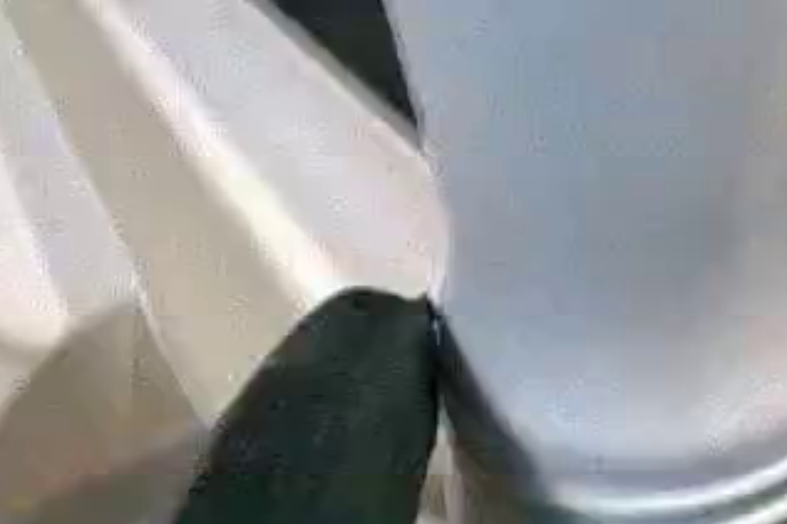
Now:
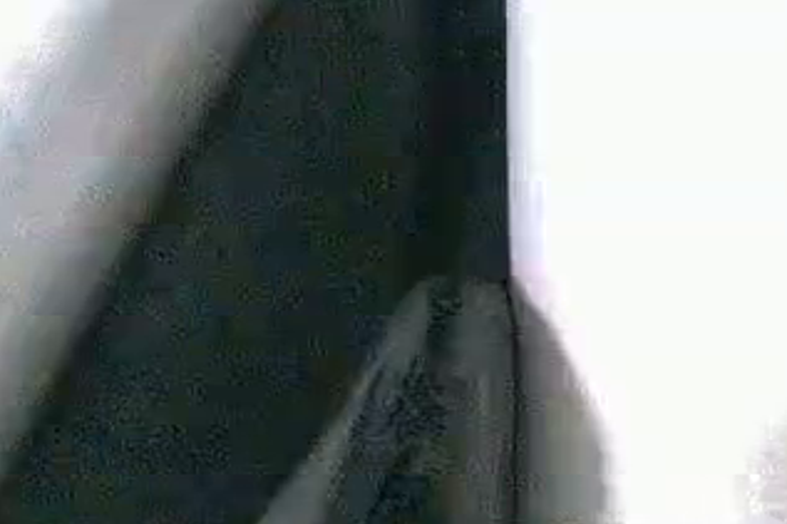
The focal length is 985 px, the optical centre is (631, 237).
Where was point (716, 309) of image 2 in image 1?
out of view
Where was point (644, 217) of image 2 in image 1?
out of view
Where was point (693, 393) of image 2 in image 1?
out of view
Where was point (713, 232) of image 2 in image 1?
out of view
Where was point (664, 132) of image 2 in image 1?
out of view
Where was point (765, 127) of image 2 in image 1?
out of view
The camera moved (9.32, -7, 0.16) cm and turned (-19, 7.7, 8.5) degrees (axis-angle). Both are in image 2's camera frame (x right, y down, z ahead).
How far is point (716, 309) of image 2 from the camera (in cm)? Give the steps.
In image 1: out of view, so can't triangulate
Depth ≈ 9.9 cm
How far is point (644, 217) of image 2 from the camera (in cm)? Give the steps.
In image 1: out of view, so can't triangulate
Depth ≈ 10.4 cm
